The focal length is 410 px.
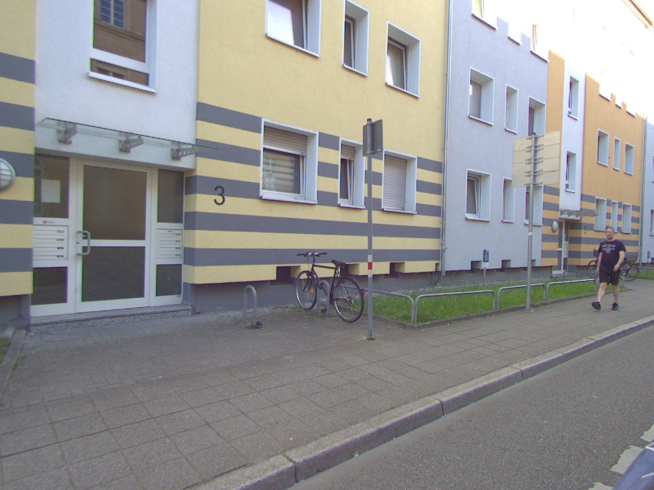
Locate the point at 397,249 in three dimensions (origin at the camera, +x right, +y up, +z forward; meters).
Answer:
(1.68, -0.11, 9.81)

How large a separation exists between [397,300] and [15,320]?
5899 mm

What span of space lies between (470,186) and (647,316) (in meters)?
5.94

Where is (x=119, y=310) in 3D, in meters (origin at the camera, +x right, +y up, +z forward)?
(-3.07, -0.93, 6.12)

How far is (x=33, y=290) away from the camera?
202 inches

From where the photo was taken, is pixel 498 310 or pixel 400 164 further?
pixel 400 164

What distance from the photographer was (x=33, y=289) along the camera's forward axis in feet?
17.0

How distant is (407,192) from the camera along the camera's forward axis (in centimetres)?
1038

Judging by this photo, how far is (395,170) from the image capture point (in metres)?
10.1

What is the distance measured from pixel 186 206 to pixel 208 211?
468mm

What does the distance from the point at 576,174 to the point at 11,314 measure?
59.0 ft

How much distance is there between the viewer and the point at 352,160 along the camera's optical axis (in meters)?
9.18

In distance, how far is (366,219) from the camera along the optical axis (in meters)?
9.09

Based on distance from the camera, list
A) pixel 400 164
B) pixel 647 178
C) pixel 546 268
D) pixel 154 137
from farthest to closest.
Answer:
pixel 647 178 → pixel 546 268 → pixel 400 164 → pixel 154 137

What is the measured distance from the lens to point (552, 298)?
9.44 meters

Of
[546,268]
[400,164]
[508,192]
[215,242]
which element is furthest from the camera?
[546,268]

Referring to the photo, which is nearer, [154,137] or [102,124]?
[102,124]

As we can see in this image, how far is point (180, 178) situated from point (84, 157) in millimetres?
1438

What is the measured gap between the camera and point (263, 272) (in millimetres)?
7377

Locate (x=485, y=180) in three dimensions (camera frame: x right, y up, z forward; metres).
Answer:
(4.79, 1.87, 12.55)

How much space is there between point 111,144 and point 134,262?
171 cm

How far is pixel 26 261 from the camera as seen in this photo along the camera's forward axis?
507cm

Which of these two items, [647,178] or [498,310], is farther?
[647,178]
